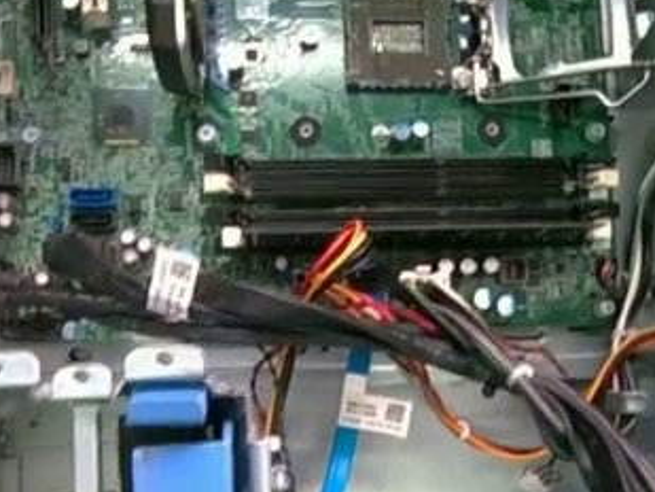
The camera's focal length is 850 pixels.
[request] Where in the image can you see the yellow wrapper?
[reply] There isn't a yellow wrapper in this view.
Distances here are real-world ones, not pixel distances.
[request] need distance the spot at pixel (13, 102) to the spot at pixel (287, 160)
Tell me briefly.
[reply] Straight line: 10.6 cm.
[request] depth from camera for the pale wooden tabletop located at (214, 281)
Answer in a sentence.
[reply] No pale wooden tabletop in view, so I can't say.
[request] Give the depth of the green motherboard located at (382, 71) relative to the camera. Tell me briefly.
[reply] Close to 34.3 cm.
